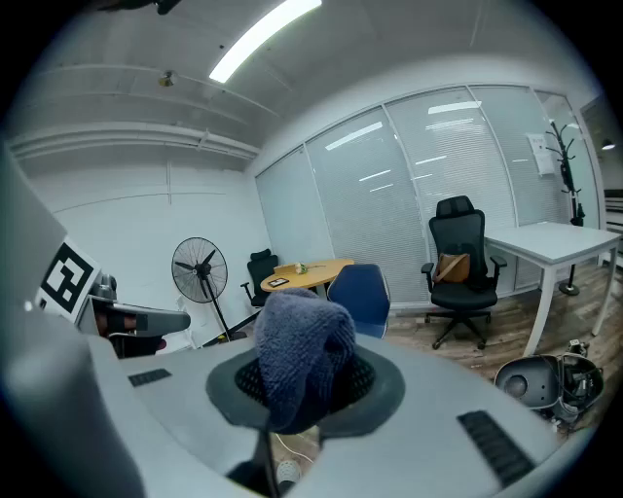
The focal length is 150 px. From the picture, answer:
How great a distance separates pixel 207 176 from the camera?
6.090 feet

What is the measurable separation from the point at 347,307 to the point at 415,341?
2.464 feet

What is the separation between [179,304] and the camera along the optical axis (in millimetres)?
1230

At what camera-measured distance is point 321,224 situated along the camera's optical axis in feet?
6.051

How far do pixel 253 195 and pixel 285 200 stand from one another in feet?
2.399

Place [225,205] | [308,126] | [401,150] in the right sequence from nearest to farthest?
[401,150], [308,126], [225,205]

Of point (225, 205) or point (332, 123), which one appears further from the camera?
point (225, 205)

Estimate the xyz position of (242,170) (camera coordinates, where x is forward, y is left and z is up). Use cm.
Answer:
(234.7, 126.5, 155.0)

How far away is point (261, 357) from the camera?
6.5cm

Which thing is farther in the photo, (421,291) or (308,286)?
(421,291)

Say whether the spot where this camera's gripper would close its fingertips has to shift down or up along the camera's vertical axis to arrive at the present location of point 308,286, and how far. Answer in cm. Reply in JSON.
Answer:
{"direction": "down", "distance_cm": 17.3}

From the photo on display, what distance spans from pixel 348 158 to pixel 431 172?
899mm

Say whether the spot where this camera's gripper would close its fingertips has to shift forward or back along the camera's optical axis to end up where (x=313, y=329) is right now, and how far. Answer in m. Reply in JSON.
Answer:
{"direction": "back", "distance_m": 0.040}

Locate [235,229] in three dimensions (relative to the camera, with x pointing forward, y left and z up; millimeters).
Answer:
(2156, 1211, 408)

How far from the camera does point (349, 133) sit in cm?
138.2

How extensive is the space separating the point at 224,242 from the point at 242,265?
1.467 ft

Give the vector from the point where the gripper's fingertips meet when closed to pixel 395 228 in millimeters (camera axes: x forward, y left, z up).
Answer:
(1291, -881, 331)

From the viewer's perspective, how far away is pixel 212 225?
1888mm

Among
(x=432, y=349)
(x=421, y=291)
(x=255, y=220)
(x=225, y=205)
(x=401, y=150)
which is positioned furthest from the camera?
(x=255, y=220)

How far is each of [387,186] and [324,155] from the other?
0.856 m

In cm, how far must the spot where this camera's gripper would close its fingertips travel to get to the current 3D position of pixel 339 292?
94.2

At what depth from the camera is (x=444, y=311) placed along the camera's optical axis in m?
1.058

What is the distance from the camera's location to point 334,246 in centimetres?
182.0

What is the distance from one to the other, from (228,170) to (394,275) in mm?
2955

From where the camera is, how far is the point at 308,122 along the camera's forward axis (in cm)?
157.2

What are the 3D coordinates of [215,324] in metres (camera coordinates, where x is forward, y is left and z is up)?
(1.694, 1.312, -0.952)

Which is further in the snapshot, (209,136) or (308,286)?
(209,136)
